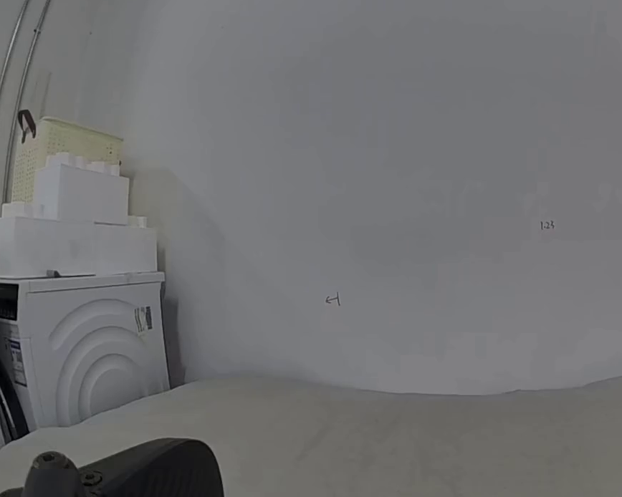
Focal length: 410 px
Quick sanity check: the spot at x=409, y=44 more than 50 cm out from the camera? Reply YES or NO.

YES

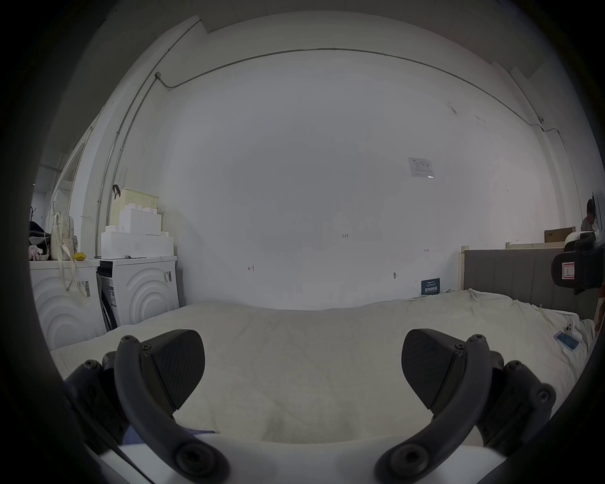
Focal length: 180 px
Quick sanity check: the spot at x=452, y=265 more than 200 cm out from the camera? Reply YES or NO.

NO

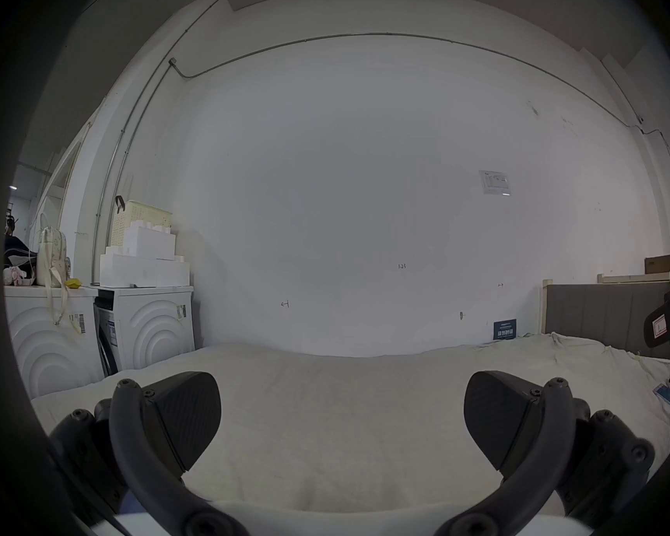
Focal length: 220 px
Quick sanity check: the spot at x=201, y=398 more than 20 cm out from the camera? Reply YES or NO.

NO

